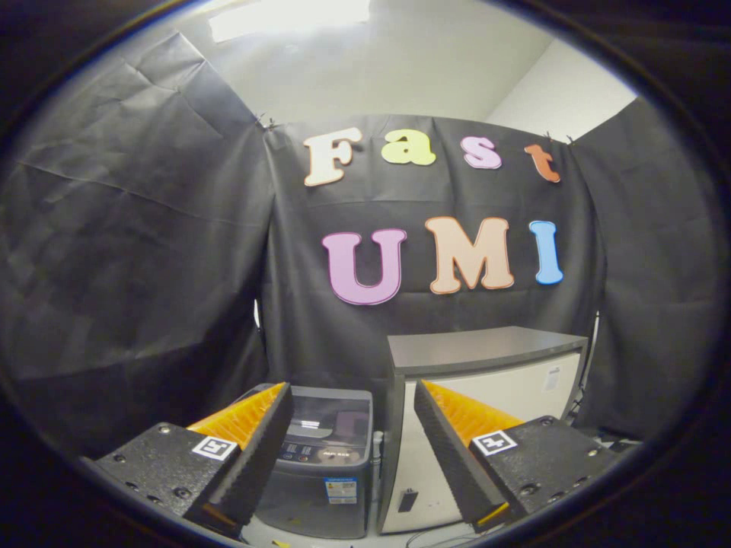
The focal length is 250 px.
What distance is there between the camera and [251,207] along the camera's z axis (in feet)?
2.532

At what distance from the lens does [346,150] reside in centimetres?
91.1

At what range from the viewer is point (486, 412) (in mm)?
91

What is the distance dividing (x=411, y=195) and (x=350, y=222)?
0.824 ft

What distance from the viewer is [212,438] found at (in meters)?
0.059

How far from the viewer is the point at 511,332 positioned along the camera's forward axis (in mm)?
524

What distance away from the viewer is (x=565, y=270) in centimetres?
80.7

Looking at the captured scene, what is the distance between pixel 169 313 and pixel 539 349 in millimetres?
757

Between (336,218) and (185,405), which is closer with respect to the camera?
(185,405)

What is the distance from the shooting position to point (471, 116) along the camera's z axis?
1684mm

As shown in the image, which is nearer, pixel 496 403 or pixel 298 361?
pixel 496 403

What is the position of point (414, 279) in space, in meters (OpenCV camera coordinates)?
(0.167, 0.021, 0.834)

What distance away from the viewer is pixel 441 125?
0.925 meters

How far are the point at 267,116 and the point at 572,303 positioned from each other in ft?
6.366

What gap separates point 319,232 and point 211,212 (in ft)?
1.325

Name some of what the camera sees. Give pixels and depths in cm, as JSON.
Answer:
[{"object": "small grey top-loading washing machine", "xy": [321, 464], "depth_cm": 31.4}]

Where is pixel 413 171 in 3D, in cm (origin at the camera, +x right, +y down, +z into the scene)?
(18.9, -45.9, 88.6)

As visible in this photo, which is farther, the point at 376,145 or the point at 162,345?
the point at 376,145
